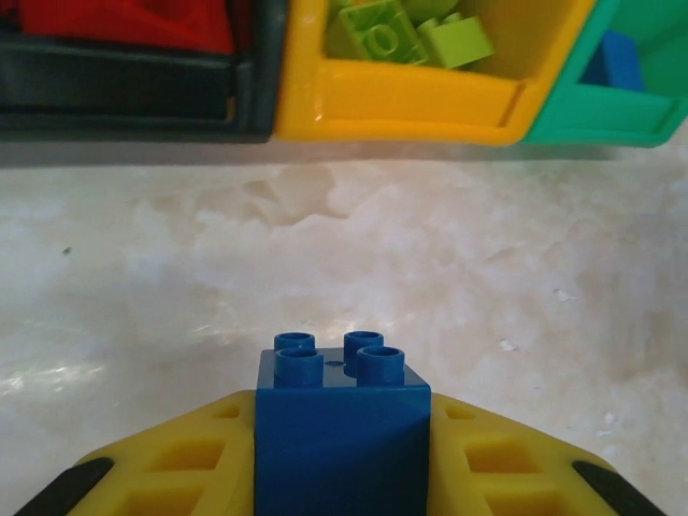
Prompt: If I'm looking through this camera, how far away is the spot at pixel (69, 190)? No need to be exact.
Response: Around 15 cm.

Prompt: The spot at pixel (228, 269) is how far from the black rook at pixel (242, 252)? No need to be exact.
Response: I'd need a view that shows the black rook, and this one doesn't.

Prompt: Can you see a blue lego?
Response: yes

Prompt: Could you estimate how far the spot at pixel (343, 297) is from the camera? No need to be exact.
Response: Estimated at 18 cm.

